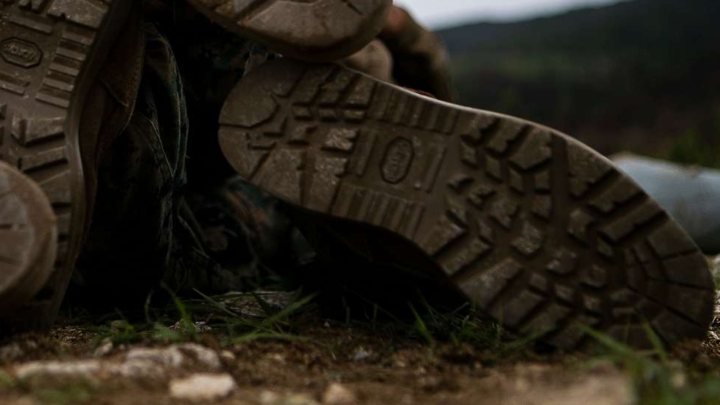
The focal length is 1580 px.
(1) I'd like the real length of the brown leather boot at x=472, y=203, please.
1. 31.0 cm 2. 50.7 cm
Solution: 1.
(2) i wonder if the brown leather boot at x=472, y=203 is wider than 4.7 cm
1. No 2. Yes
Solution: 2.
